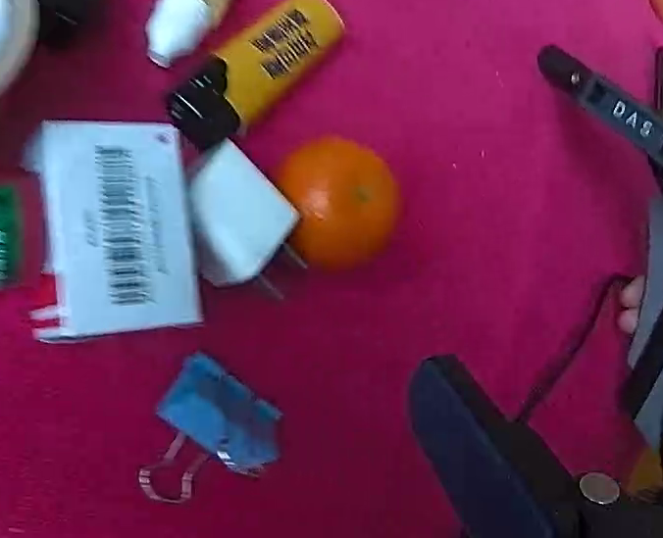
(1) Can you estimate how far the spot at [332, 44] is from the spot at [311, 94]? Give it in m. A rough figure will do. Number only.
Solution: 0.02
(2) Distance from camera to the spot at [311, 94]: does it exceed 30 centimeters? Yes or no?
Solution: no
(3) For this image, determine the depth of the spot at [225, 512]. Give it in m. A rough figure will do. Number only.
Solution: 0.17
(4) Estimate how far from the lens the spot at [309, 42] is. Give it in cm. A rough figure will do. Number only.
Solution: 20
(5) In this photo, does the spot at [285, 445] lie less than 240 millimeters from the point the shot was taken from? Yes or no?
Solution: yes
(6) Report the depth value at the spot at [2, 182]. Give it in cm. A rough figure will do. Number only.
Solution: 12
